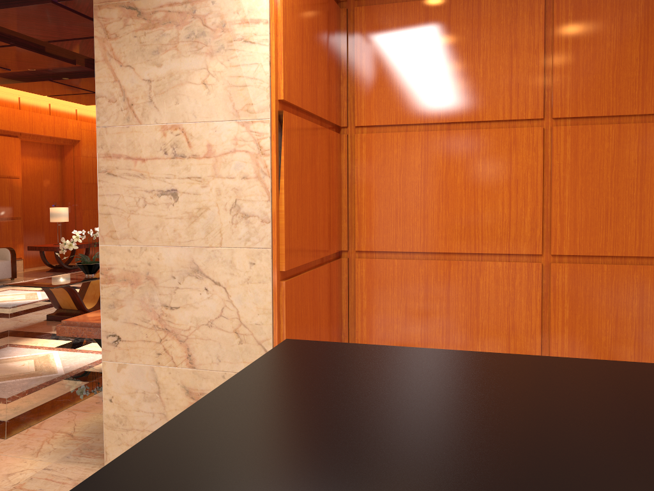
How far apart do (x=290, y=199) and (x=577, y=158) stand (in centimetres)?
173

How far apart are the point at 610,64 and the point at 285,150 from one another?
77.3 inches

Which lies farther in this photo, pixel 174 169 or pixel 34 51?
pixel 34 51

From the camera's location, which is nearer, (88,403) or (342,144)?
(342,144)

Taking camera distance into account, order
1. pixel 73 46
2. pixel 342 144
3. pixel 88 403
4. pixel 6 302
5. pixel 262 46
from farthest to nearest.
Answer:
pixel 6 302, pixel 73 46, pixel 88 403, pixel 342 144, pixel 262 46

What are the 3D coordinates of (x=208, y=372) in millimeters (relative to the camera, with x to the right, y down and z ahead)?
(-574, 724, 2743)

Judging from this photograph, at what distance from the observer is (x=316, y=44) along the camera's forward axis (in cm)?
312

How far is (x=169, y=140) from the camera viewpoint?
108 inches

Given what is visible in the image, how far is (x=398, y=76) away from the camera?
354cm

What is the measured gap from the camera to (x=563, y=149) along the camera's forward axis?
3.29m

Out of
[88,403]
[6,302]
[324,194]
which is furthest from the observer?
[6,302]

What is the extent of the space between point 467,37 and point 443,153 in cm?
70

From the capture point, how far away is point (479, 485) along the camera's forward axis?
560 millimetres

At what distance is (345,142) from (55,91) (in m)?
7.87

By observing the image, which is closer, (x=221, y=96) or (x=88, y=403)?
(x=221, y=96)

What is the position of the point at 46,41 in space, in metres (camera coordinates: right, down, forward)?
(-3.62, -2.33, 7.30)

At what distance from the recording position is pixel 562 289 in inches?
131

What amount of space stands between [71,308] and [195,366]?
468 centimetres

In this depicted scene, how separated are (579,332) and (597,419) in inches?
112

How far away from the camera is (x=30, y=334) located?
6043 mm

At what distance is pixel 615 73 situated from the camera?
10.5 ft

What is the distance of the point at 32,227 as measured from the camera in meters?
11.9

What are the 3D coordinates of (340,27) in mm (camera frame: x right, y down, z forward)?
(88, -1252, 3625)
